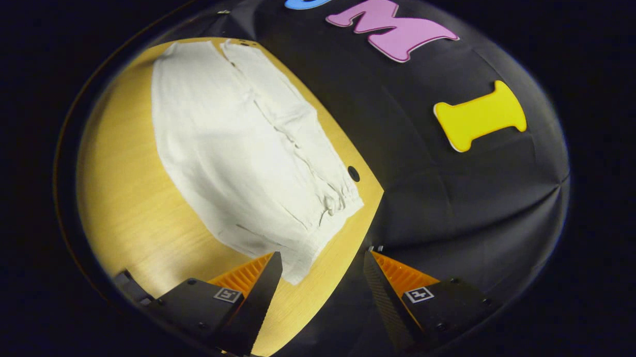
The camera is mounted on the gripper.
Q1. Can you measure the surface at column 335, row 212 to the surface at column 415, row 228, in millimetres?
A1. Roughly 329 millimetres.

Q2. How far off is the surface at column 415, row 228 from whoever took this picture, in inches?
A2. Roughly 17.8 inches.

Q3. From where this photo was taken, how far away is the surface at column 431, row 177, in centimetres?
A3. Roughly 40.8 centimetres.

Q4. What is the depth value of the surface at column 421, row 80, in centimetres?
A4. Roughly 28.8 centimetres.

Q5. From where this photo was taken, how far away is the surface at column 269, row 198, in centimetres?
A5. Roughly 24.7 centimetres.

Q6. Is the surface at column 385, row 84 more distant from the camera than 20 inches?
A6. No.

